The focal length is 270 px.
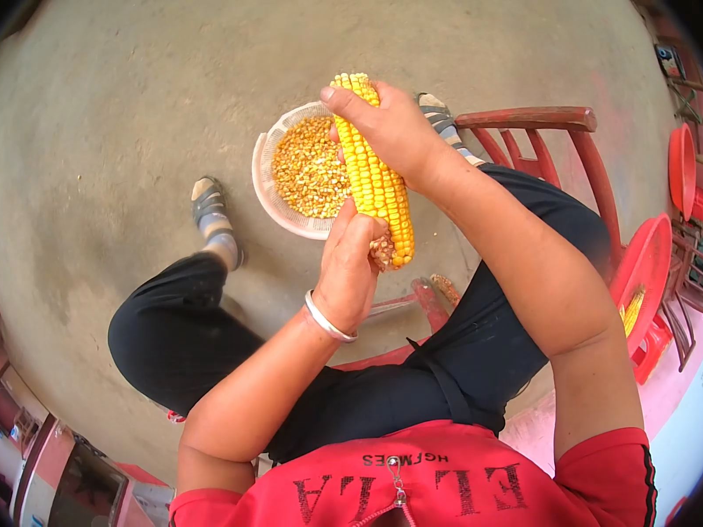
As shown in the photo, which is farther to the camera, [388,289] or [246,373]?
[388,289]

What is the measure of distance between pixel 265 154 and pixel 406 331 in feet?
2.130

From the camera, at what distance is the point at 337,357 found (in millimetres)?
826

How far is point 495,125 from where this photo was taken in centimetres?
42.3

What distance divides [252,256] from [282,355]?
0.492m

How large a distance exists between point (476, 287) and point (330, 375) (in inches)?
10.62

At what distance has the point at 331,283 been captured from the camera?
8.25 inches

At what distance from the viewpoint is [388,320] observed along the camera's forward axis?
2.591 ft

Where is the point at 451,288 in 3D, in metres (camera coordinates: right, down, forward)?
(0.291, 0.072, 0.750)

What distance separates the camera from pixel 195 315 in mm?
270

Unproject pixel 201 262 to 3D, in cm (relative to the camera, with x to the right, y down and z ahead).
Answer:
(-26.1, -0.3, 42.1)

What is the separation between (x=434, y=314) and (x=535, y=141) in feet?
1.401

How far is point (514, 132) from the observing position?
425 mm

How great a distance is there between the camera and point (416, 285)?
0.713 metres

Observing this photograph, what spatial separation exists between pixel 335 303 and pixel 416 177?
117 mm

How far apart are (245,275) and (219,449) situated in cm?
52.4

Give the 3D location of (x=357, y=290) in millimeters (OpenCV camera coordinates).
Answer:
(5, 21, 211)

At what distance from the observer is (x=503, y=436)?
1081 mm

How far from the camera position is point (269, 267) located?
0.678 m
